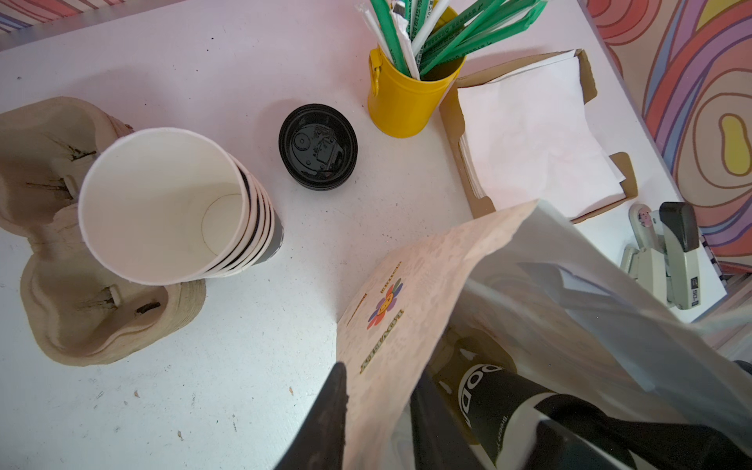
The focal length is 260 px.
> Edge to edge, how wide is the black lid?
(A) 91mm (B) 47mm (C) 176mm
(A) 91mm
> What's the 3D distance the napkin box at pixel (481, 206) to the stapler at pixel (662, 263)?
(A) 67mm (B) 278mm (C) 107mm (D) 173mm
(B) 278mm
